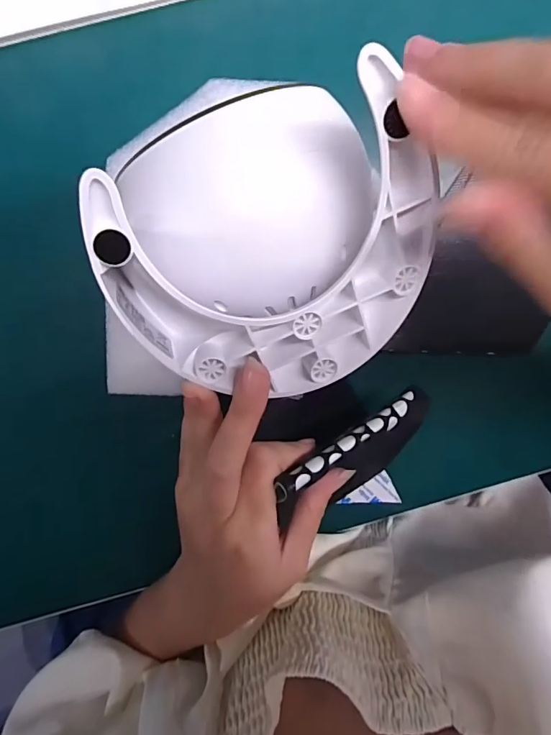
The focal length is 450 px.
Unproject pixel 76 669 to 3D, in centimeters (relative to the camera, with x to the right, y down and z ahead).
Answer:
(-13.0, 19.7, 29.0)

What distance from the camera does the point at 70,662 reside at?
0.966ft

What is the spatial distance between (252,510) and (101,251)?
11.8cm

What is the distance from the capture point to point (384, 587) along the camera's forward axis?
25.4 centimetres

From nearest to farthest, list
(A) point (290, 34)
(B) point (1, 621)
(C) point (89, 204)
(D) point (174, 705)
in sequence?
(C) point (89, 204)
(D) point (174, 705)
(A) point (290, 34)
(B) point (1, 621)

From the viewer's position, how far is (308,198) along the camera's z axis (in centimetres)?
16.8

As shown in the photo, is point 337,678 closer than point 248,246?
No

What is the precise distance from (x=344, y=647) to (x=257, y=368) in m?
0.164

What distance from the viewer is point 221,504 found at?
0.623 ft

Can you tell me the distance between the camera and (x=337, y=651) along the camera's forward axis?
0.735 ft

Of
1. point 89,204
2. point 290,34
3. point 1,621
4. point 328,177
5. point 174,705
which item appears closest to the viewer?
point 89,204

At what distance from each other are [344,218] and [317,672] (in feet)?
0.659

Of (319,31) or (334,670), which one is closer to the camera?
(334,670)

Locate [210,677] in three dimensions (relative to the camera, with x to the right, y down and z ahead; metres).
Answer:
(-0.037, 0.175, 0.252)

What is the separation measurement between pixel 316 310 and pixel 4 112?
0.751 feet

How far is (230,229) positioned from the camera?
0.174 meters

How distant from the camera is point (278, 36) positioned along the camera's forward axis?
10.60 inches

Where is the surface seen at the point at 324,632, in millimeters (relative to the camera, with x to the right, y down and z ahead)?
(26, 140, 236)

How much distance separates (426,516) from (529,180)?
0.823 feet

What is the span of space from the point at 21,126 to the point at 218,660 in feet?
1.083

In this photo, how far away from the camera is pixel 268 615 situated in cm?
27.9

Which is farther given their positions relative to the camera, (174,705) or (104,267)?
(174,705)

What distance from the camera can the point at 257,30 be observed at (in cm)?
26.7
